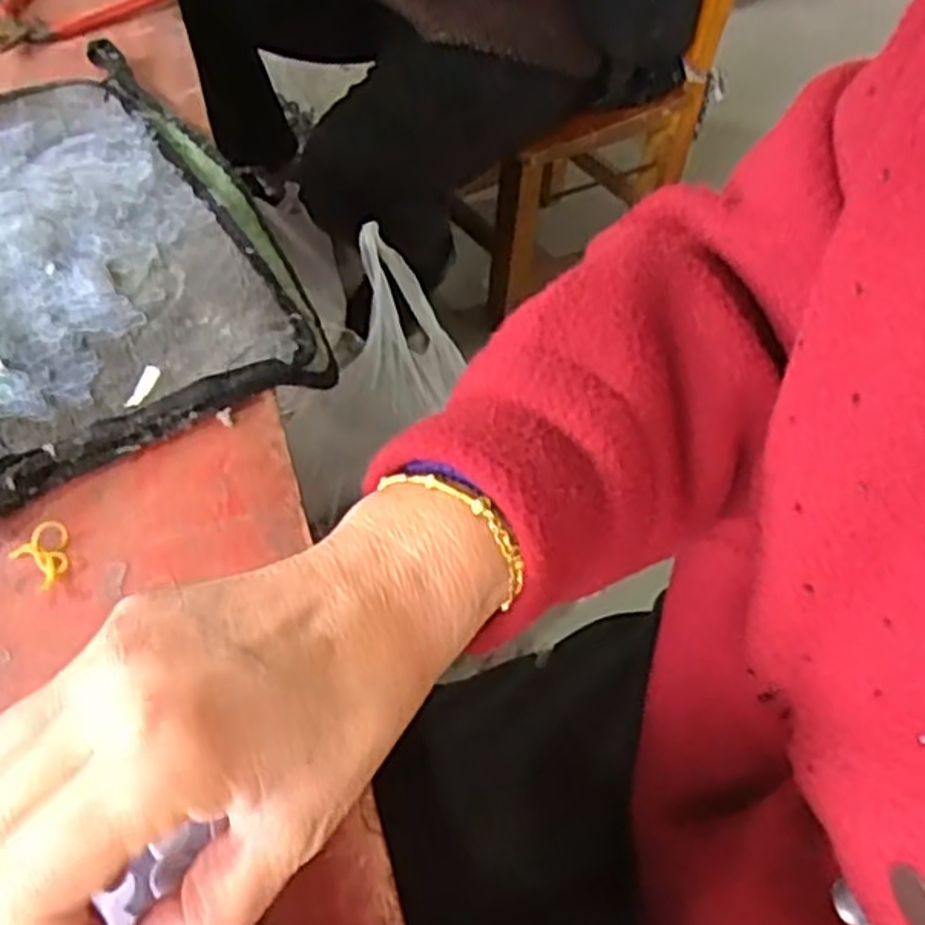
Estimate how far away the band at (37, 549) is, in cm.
33.4
